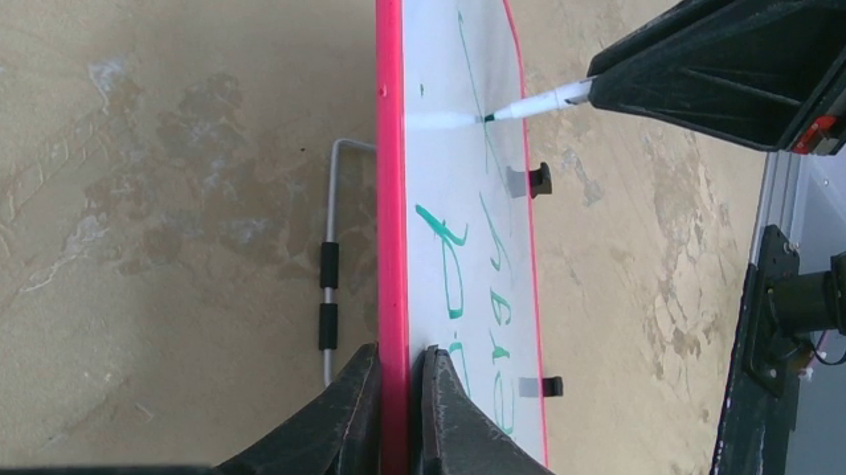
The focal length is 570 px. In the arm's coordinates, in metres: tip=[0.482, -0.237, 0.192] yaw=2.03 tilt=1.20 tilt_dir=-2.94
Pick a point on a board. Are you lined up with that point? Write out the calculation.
Board: pixel (460, 302)
Going straight down, the gripper lands at: (234, 393)
Gap right in the picture ≈ 0.030 m
Gap up in the picture ≈ 0.022 m
Picture right, in the arm's axes = (cos(yaw), sin(yaw)) = (cos(2.03), sin(2.03)) = (-0.443, 0.896)
Picture up, in the arm's axes = (-sin(yaw), cos(yaw)) = (-0.896, -0.443)
Move = gap right · picture right + gap up · picture up = 0.030 · (-0.443, 0.896) + 0.022 · (-0.896, -0.443) = (-0.033, 0.017) m
Goal = tip + move = (0.482, -0.237) + (-0.033, 0.017) = (0.449, -0.220) m
Distance to move = √((-0.033)² + 0.017²) = 0.037 m
Lined up (within 0.02 m)? 0.037 ≥ 0.02, so no
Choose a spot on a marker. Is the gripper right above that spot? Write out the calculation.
Marker: pixel (568, 95)
Going straight down, the gripper lands at: (234, 393)
Gap right in the picture ≈ 0.091 m
Gap up in the picture ≈ 0.121 m
Picture right, in the arm's axes = (cos(yaw), sin(yaw)) = (cos(2.03), sin(2.03)) = (-0.443, 0.896)
Picture up, in the arm's axes = (-sin(yaw), cos(yaw)) = (-0.896, -0.443)
Move = gap right · picture right + gap up · picture up = 0.091 · (-0.443, 0.896) + 0.121 · (-0.896, -0.443) = (-0.149, 0.028) m
Goal = tip + move = (0.482, -0.237) + (-0.149, 0.028) = (0.333, -0.209) m
Distance to move = √((-0.149)² + 0.028²) = 0.152 m
Lined up (within 0.02 m)? 0.152 ≥ 0.02, so no
